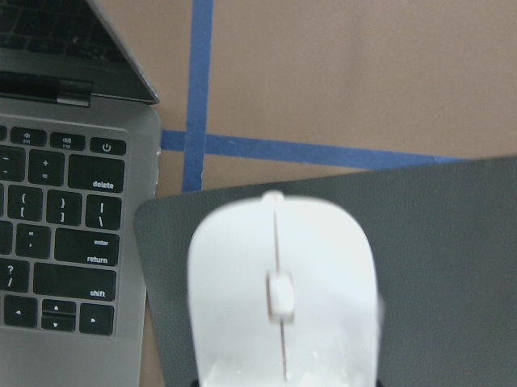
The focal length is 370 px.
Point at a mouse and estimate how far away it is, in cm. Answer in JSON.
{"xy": [284, 308], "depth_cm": 15.8}
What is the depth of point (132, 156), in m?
0.180
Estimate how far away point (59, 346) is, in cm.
19.4
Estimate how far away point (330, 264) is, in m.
0.162
